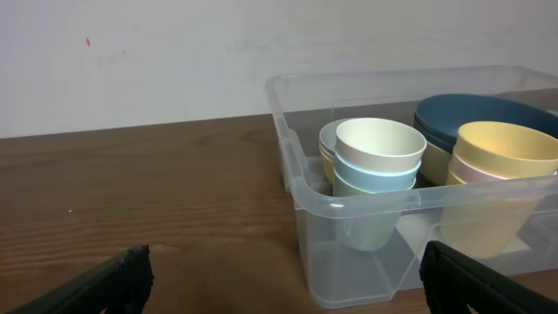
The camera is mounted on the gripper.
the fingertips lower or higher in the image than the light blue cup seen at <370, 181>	lower
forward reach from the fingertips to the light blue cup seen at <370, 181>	13.1 cm
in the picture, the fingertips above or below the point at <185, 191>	below
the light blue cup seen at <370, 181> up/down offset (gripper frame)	down by 4.9 cm
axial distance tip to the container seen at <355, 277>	9.4 cm
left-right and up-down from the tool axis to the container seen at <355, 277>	right by 6.2 cm and down by 11.8 cm
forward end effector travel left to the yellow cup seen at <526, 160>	12.3 cm
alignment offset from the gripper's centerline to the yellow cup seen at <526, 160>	right by 19.0 cm and down by 2.5 cm
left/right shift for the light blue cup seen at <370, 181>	right by 7.5 cm
